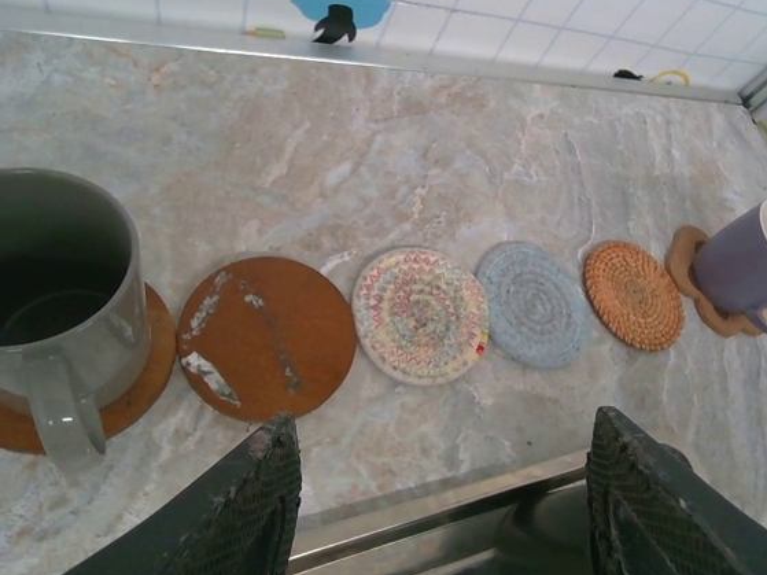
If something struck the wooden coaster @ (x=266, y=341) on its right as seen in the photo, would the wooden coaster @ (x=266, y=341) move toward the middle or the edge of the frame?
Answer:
The edge
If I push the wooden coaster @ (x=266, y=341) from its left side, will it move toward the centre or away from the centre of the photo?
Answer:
Toward the centre
